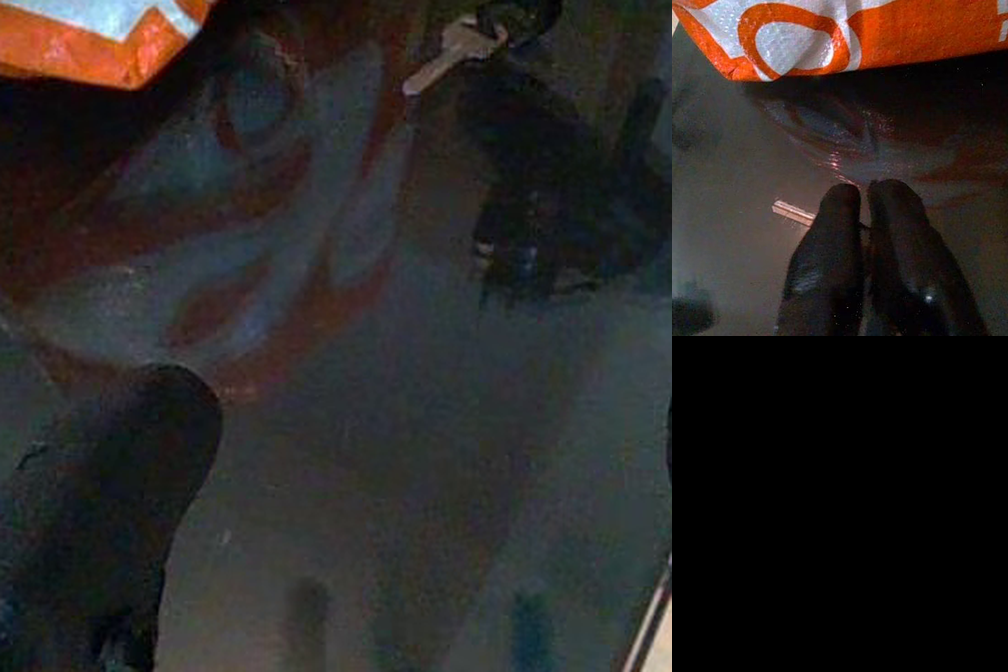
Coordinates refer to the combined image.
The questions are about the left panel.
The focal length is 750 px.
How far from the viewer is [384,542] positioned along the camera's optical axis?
0.186 m

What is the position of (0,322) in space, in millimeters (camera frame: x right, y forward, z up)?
(-99, 219, 4)

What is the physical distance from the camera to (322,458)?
0.639 ft

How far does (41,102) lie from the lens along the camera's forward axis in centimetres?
25.4

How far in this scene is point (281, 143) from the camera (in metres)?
0.240

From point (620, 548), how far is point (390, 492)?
0.060m

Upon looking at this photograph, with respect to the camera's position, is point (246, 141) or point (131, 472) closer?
point (131, 472)

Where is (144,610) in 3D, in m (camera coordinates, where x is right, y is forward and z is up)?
(-0.021, 0.079, -0.030)

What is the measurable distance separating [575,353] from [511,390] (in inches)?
0.85

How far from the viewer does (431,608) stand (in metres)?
0.179

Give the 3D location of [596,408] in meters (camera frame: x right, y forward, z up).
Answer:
(0.070, 0.194, -0.020)

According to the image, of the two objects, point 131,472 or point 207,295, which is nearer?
point 131,472

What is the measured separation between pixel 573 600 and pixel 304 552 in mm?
68

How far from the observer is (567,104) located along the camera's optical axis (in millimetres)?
233

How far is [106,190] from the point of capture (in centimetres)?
23.8

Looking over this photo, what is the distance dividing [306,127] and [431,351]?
0.292 feet

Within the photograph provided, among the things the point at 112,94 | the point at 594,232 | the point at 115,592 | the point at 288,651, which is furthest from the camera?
the point at 112,94

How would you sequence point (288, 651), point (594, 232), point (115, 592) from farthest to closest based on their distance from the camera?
point (594, 232)
point (288, 651)
point (115, 592)

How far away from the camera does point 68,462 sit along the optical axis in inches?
2.86

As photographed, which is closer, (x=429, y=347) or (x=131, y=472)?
(x=131, y=472)

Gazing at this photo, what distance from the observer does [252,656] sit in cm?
17.8

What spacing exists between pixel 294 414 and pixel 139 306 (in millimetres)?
59

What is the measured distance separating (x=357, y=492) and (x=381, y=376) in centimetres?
3.3
